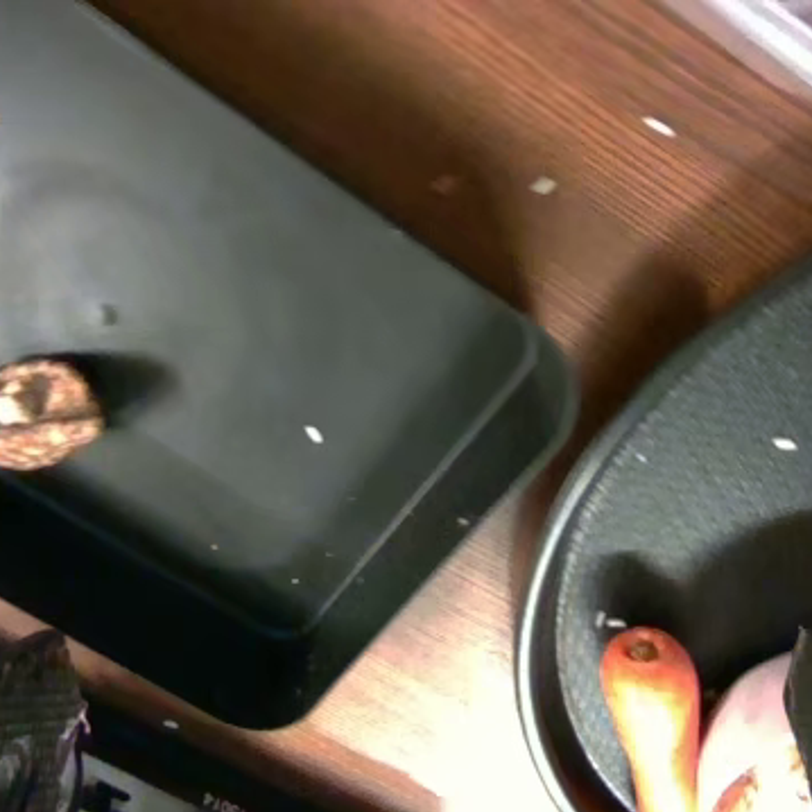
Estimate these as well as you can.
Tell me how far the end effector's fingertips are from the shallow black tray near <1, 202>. Approximately 0.217 m.
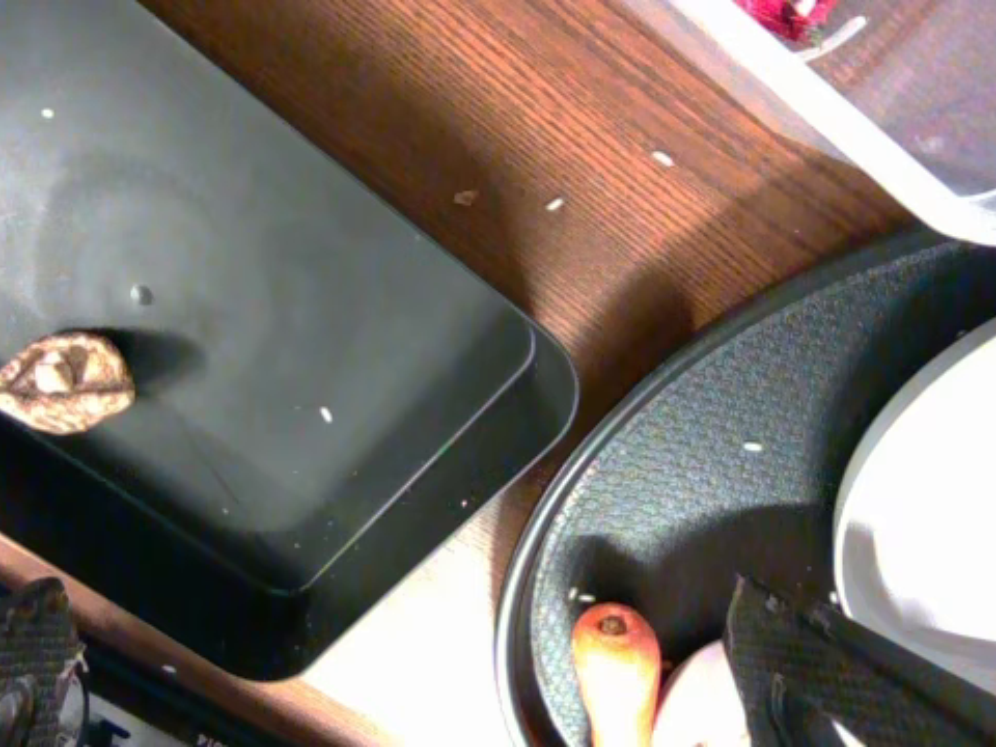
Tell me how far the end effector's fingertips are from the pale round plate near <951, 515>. Approximately 0.256 m.
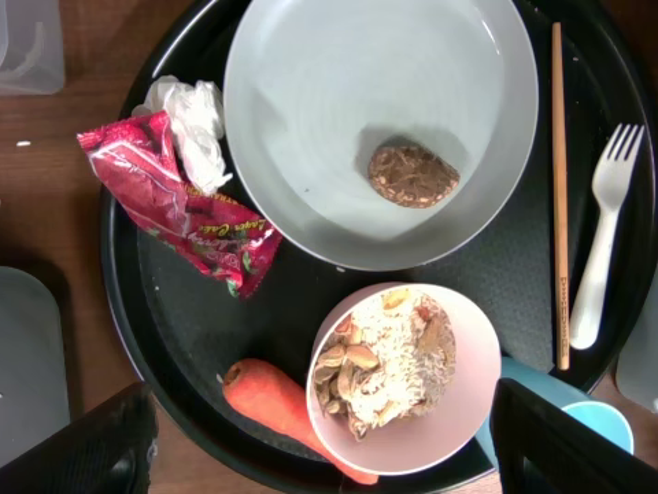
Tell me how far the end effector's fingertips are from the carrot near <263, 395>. Approximately 0.173 m.
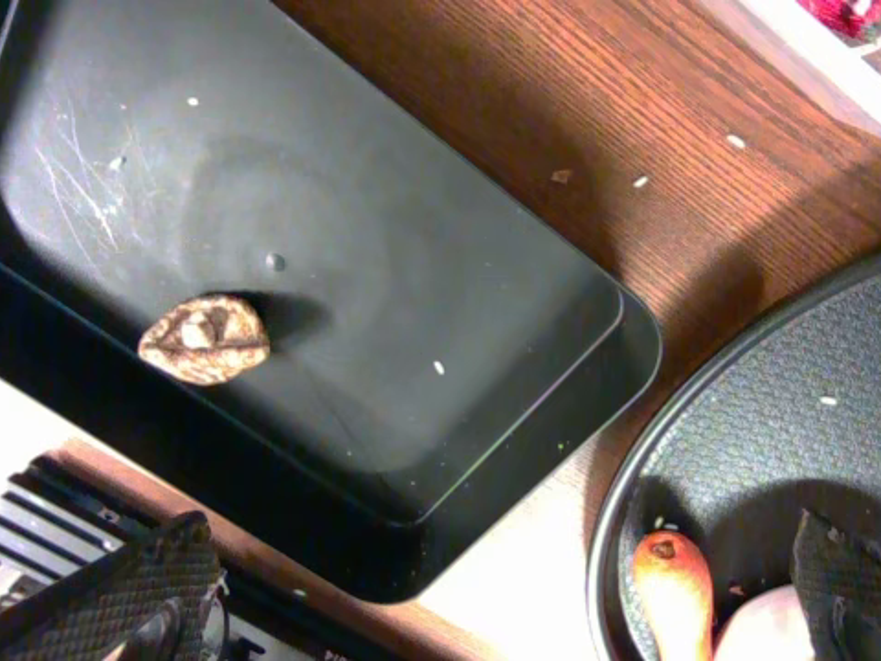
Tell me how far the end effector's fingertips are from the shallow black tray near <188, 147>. Approximately 0.209 m.
